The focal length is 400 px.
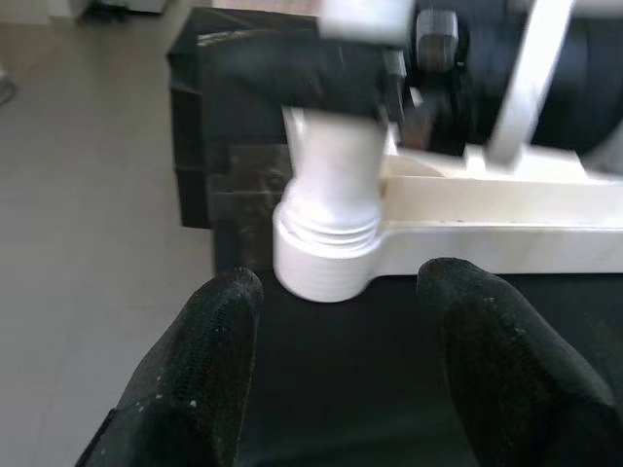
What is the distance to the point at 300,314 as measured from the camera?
238 millimetres

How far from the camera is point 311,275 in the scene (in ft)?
0.752

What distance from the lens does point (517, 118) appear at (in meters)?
0.120

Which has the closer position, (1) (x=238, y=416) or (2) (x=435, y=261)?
(1) (x=238, y=416)

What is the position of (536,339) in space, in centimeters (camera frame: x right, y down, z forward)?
(3.7, 1.8, 6.4)

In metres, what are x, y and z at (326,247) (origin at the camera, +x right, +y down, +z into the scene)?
(0.007, 0.009, 0.219)

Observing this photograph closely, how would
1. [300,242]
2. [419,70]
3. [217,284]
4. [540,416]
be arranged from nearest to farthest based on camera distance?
[540,416] < [217,284] < [419,70] < [300,242]

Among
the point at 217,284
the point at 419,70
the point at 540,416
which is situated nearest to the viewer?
the point at 540,416

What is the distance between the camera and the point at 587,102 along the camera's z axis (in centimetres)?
11.7

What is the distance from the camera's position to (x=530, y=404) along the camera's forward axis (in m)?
0.060

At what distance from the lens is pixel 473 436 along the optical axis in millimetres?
71

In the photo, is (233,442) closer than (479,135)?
Yes

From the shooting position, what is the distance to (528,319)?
6.8 cm

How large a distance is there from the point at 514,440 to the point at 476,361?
14 millimetres

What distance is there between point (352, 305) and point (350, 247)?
47 mm

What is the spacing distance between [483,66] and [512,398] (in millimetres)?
95

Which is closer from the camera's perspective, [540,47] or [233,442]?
[233,442]

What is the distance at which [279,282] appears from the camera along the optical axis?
253 millimetres

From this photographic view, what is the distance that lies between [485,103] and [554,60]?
21 mm

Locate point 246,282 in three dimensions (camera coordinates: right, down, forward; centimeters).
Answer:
(-1.5, 1.1, 8.9)

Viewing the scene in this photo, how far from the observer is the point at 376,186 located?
0.211m

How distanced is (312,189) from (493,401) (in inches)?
6.10

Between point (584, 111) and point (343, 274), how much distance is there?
0.465ft
